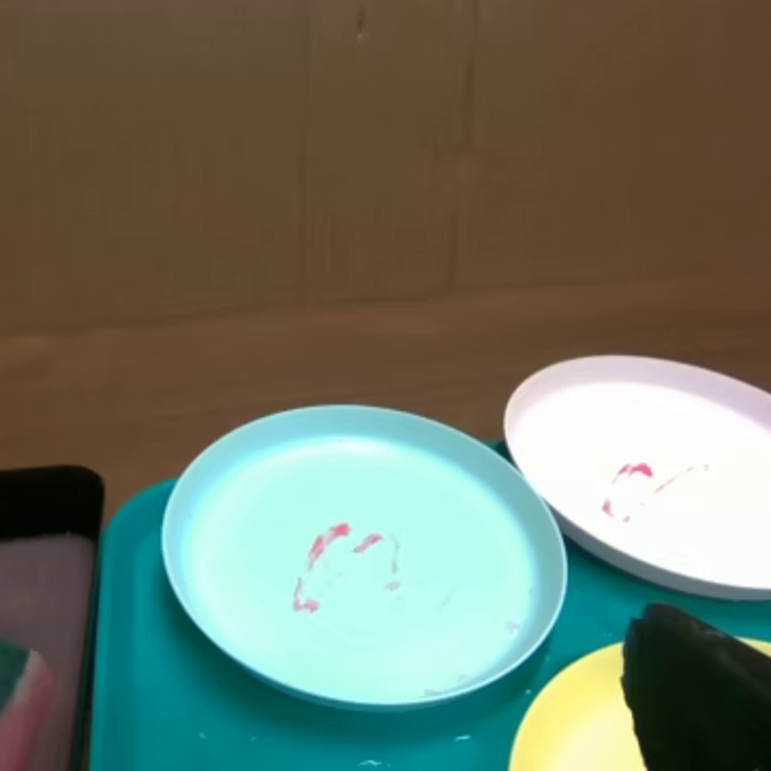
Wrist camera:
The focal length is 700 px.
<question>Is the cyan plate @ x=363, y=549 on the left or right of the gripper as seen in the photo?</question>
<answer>right</answer>
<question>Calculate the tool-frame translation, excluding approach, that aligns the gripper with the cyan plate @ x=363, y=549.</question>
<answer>0.036 meters right, 0.146 meters down</answer>
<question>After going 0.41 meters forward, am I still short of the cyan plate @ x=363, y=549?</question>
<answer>Nope</answer>
